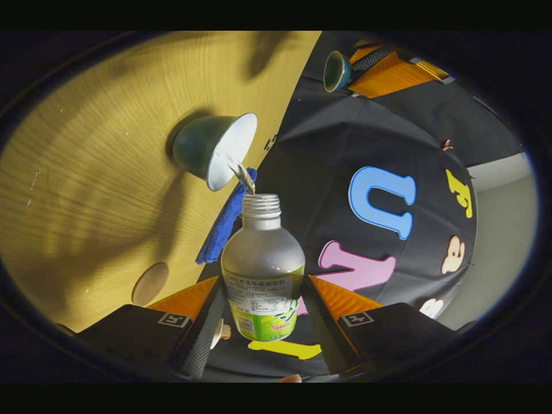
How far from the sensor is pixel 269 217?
0.12 meters

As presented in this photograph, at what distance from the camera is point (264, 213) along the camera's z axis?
0.388 ft

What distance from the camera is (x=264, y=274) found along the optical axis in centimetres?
10.4

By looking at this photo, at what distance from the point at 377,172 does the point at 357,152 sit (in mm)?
147

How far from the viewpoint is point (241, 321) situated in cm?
11.3

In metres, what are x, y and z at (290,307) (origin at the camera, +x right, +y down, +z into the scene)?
(0.013, 0.088, 0.114)

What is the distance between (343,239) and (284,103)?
1.953ft

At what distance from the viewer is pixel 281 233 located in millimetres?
123

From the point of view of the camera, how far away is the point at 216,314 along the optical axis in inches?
3.65

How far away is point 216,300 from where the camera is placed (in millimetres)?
97

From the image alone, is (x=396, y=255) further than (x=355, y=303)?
Yes

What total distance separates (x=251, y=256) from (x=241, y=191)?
0.38m

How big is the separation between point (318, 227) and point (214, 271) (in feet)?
1.24

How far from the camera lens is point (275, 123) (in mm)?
541

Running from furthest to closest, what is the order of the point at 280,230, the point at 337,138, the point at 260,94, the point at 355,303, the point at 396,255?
the point at 337,138, the point at 396,255, the point at 260,94, the point at 280,230, the point at 355,303

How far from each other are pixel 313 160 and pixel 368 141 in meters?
0.28

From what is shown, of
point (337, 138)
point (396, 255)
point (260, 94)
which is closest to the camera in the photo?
point (260, 94)

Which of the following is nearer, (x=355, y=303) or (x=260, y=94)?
(x=355, y=303)

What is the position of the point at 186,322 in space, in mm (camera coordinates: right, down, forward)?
(-43, 64, 57)

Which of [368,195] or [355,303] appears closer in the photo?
[355,303]

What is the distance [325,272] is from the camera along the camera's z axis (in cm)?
50.6

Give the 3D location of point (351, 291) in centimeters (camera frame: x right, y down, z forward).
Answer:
(5.7, 6.8, 10.3)

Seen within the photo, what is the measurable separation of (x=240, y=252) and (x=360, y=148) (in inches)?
29.06
